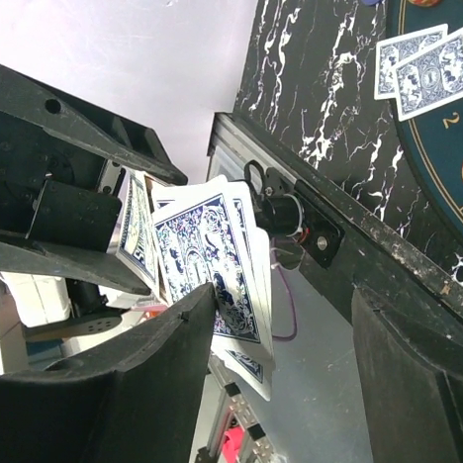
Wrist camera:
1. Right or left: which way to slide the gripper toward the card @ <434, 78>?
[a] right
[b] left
a
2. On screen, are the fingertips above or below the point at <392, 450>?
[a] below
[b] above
b
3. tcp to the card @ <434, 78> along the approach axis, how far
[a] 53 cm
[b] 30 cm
b
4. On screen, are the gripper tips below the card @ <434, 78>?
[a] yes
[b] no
a
